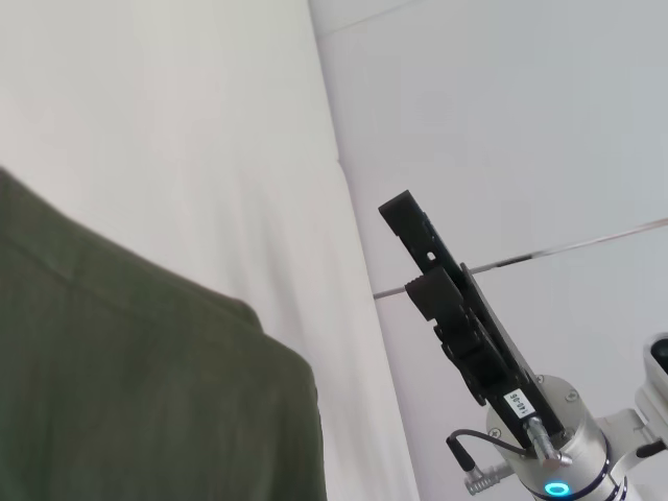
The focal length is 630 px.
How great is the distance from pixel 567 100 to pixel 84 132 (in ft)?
2.08

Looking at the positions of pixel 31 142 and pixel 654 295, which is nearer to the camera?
pixel 31 142

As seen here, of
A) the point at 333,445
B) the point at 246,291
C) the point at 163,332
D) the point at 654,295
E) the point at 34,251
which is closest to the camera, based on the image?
the point at 34,251

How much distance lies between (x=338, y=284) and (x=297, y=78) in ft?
0.77

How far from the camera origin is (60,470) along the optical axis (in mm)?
193

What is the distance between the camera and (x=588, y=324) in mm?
710

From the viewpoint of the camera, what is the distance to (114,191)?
10.55 inches

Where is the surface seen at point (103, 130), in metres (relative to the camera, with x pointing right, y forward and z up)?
(-0.095, 0.273, 0.053)

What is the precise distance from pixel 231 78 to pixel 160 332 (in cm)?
25.2

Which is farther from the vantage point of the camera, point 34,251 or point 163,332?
point 163,332

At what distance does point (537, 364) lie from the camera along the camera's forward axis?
2.359 ft

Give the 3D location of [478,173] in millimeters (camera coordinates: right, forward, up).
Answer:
(184, 771, 98)

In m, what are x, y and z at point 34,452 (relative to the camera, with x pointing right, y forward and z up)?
(-0.084, 0.185, -0.057)

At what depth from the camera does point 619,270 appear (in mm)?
707

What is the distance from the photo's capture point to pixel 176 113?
13.90 inches

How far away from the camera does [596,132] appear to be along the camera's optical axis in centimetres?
73.5

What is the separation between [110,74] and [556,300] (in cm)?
57.7

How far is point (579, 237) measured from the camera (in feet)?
2.38

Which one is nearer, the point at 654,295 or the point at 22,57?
the point at 22,57

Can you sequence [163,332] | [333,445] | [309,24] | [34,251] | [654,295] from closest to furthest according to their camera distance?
[34,251]
[163,332]
[333,445]
[654,295]
[309,24]

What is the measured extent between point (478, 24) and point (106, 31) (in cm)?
60.5

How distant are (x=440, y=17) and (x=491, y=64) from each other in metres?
0.09

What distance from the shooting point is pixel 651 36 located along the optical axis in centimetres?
73.2
